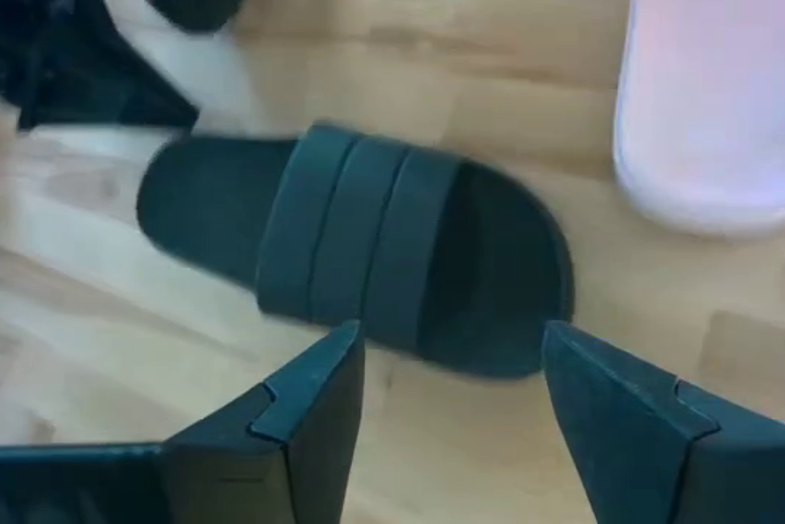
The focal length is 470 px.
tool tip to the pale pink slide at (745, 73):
6in
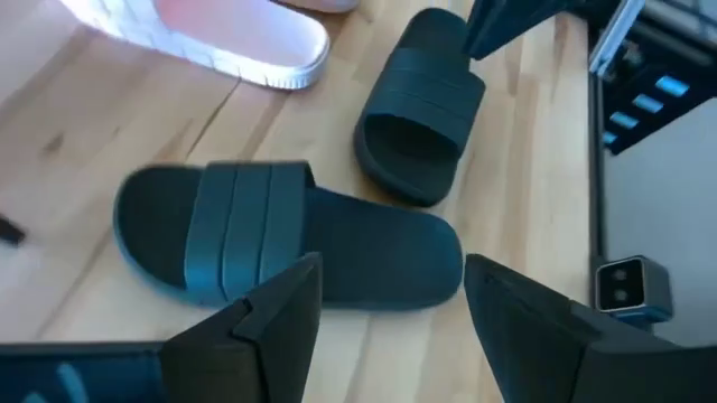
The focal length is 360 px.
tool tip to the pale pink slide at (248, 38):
11in
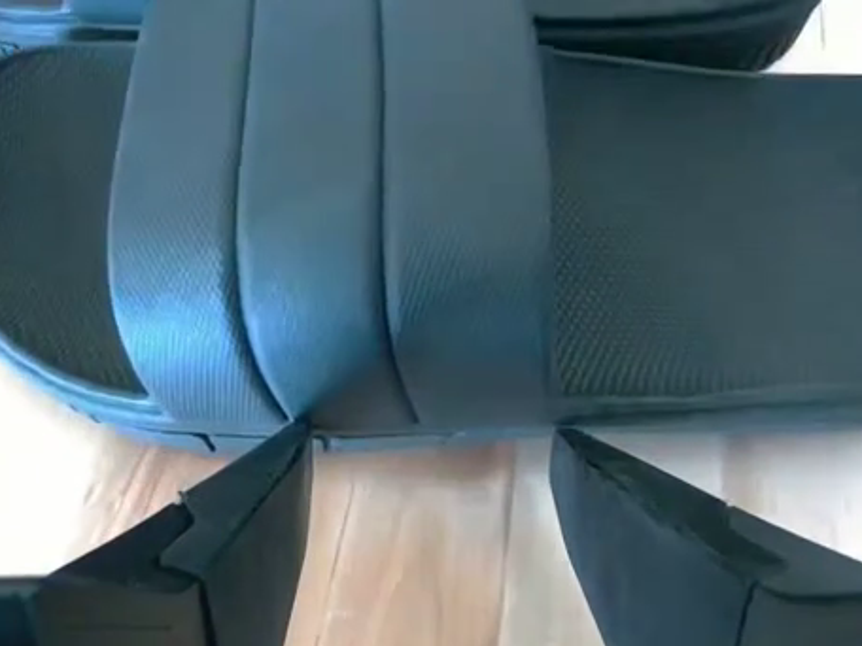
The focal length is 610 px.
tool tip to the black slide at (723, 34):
5in
